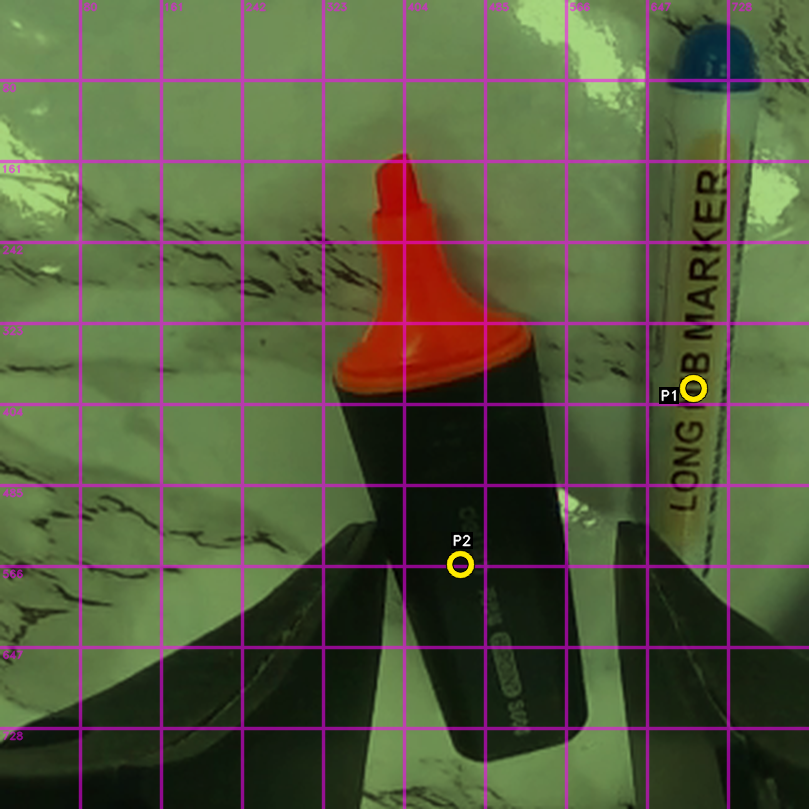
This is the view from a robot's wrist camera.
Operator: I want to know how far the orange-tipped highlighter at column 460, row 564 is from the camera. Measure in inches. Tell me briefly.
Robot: About 5.6 in.
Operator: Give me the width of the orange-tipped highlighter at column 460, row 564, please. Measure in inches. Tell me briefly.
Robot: 1.0 in or so.
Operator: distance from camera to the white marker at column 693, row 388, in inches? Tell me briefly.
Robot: Close to 5.6 in.
